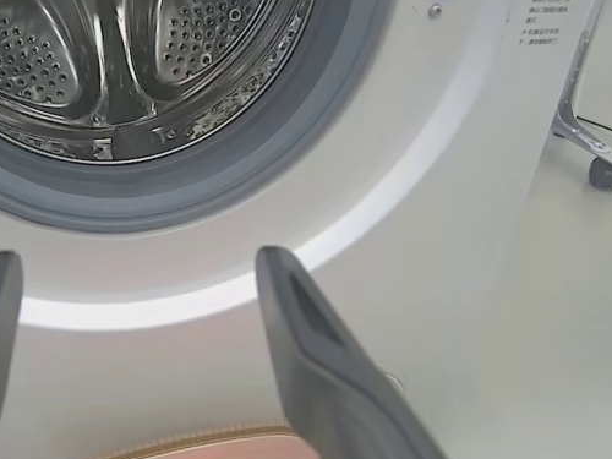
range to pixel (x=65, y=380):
0.44 metres.
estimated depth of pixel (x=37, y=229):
0.38 metres.
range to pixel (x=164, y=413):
0.49 metres.
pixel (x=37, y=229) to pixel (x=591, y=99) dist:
1.42 metres.
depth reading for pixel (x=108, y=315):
0.42 metres.
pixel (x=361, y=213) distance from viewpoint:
0.45 metres.
